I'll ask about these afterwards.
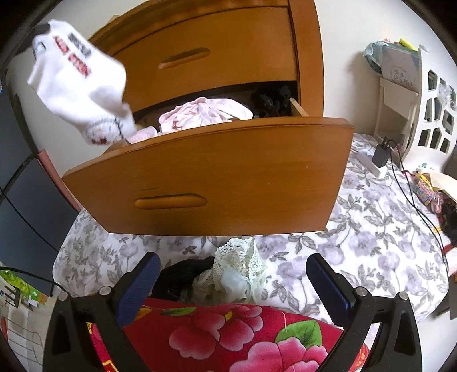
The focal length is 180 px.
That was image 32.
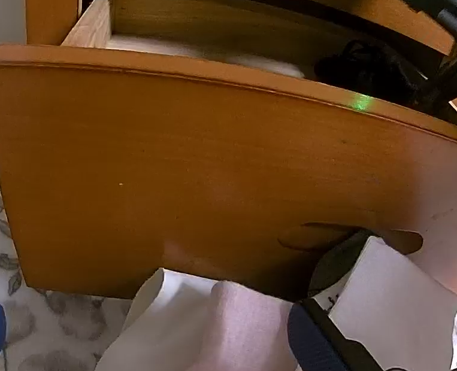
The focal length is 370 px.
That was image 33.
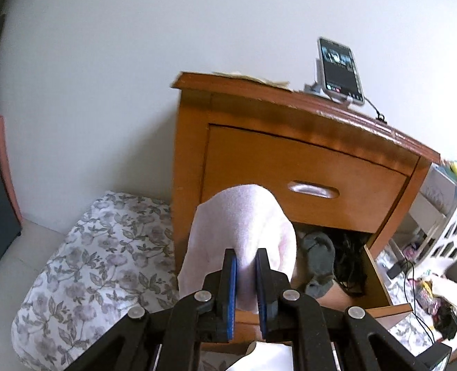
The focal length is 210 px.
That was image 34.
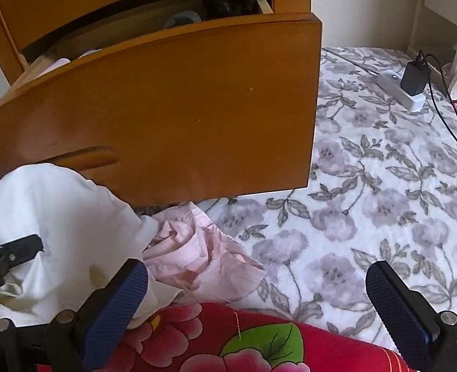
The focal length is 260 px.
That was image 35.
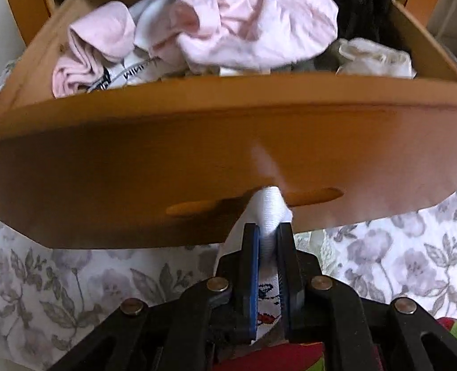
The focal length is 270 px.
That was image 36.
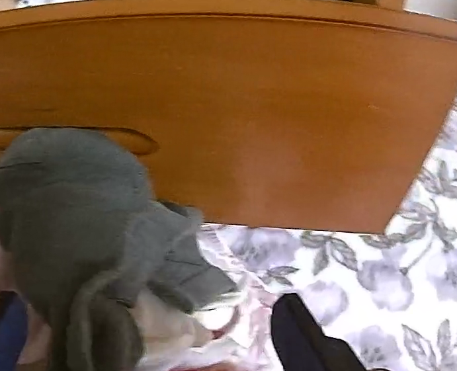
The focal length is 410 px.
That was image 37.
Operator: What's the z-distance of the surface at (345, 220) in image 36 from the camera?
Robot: 8.0 inches
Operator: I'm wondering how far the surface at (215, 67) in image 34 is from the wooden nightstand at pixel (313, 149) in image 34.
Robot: 17.9 inches
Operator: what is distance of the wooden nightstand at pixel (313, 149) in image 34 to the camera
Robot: 12.0 inches
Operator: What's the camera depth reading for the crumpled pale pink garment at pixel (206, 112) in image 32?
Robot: 9.6 inches
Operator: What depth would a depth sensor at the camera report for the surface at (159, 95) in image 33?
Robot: 4.9 inches
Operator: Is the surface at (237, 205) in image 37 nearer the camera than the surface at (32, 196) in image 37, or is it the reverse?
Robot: the surface at (32, 196) in image 37
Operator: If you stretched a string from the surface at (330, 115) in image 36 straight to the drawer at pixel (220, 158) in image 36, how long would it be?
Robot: 1.8 inches
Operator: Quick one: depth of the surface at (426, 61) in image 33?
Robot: 14.8 inches
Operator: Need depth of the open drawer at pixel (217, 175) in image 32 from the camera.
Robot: 6.4 inches
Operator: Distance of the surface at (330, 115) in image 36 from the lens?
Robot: 3.5 inches
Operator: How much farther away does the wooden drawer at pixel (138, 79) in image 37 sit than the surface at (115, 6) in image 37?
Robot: 0.9 inches
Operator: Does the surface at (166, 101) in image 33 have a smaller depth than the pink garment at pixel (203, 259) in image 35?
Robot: yes
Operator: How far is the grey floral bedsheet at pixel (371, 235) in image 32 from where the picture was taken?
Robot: 11.9 inches
